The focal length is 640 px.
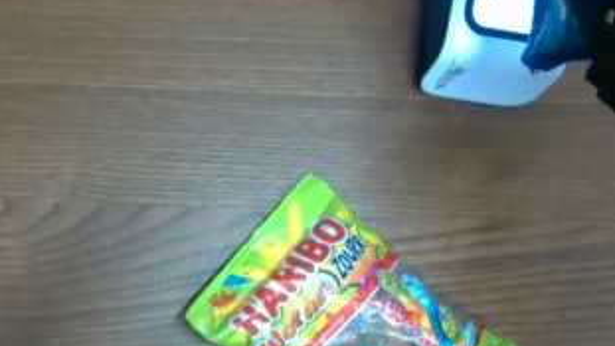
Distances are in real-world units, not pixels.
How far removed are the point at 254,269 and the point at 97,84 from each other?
181 mm

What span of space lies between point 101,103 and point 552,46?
29.7cm

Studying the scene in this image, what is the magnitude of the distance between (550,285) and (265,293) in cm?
21.7

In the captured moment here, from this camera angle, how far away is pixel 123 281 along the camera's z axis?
1.428 ft

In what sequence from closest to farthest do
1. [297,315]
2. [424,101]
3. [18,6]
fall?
[297,315] < [18,6] < [424,101]

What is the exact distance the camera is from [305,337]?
0.434m

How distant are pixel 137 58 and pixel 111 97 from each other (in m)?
0.037

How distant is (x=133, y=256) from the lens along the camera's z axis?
0.441m

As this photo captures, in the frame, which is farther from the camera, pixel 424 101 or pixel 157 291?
pixel 424 101

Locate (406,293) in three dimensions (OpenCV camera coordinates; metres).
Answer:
(0.064, 0.082, 0.451)

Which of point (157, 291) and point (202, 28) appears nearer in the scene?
point (157, 291)

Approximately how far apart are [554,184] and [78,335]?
0.374m

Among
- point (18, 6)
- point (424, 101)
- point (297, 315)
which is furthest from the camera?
point (424, 101)

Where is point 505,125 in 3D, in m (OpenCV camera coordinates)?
(0.149, -0.036, 0.535)

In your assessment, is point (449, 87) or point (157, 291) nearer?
point (157, 291)

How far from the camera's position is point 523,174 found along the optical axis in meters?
0.527

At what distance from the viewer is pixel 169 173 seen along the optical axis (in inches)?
18.19

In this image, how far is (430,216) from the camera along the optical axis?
501 mm

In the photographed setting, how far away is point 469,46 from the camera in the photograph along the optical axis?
1.548 ft

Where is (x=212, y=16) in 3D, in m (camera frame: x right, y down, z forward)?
(-0.076, -0.122, 0.501)

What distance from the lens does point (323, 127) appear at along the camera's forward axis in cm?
49.9

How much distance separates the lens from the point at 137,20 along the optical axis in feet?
1.594

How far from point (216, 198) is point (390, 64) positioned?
0.176 metres
